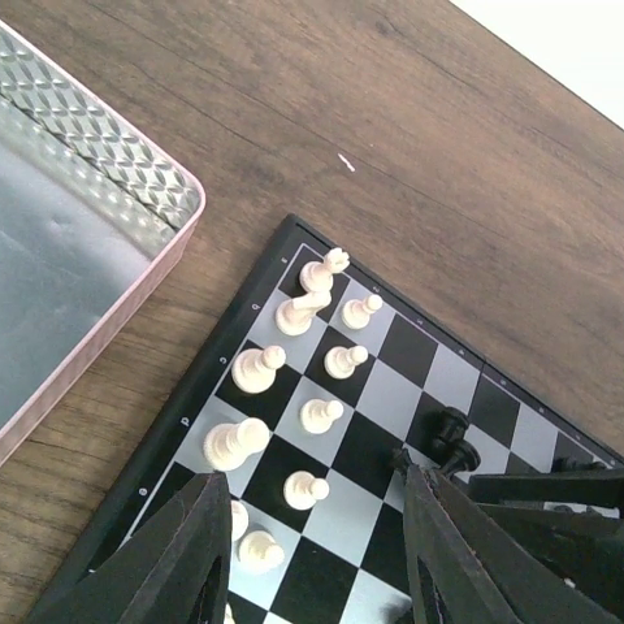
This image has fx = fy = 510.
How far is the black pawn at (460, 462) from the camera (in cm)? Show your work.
Physical size ≈ 1.6 cm
Edge pixels: (454, 473), (472, 446)
Apparent size = √((472 - 454)² + (473 - 446)²) = 32 px
Depth = focal length · physical size / apparent size = 510 · 1.6 / 32 = 25.5 cm
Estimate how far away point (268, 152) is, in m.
0.303
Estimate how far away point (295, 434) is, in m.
0.232
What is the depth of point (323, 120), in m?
0.333
